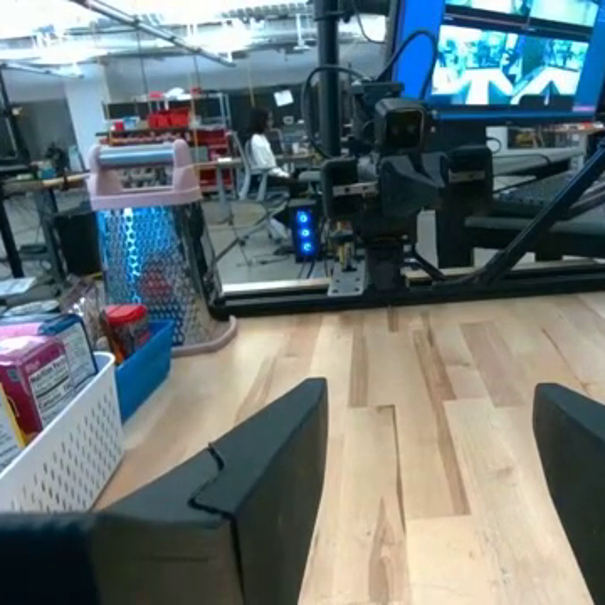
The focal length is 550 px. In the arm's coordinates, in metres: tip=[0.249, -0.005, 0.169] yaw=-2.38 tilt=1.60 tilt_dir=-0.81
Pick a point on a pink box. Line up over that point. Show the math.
Pink box: at (21, 360)
Going straight down, the gripper lands: below the picture
Gap right in the picture ~ -0.231 m
Gap up in the picture ~ 0.194 m
Picture right, in the arm's axes = (cos(yaw), sin(yaw)) = (cos(-2.38), sin(-2.38)) = (-0.724, -0.690)
Picture up, in the arm's axes = (-sin(yaw), cos(yaw)) = (0.690, -0.724)
Move = gap right * picture right + gap up * picture up = -0.231 * (-0.724, -0.690) + 0.194 * (0.690, -0.724) = (0.301, 0.019) m
Goal = tip + move = (0.249, -0.005) + (0.301, 0.019) = (0.550, 0.014) m
Length of the move = sqrt(0.301**2 + 0.019**2) = 0.302 m
Lined up already (within 0.02 m)? 0.302 >= 0.02, so no
